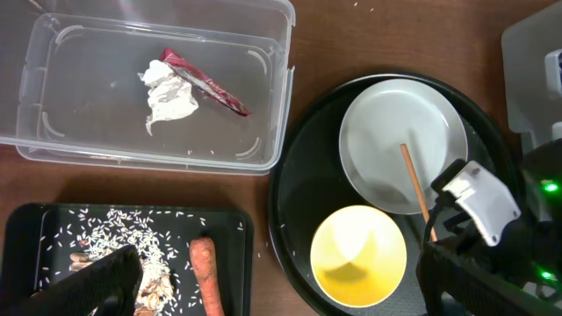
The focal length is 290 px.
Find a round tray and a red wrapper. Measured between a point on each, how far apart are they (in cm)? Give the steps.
Round tray: at (311, 190), depth ≈ 38.9 cm
Red wrapper: at (186, 70), depth ≈ 35.1 cm
Offset across the image ≈ 21.9 cm
Depth offset = 38.9 - 35.1 = 3.8 cm
Distance = √(offset across the image² + depth offset²) = √(21.9² + 3.8²) = 22.2 cm
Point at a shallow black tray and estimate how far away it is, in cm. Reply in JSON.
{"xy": [38, 219], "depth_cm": 33.8}
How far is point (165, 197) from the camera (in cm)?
36.7
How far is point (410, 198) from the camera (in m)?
0.40
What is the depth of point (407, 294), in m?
0.39
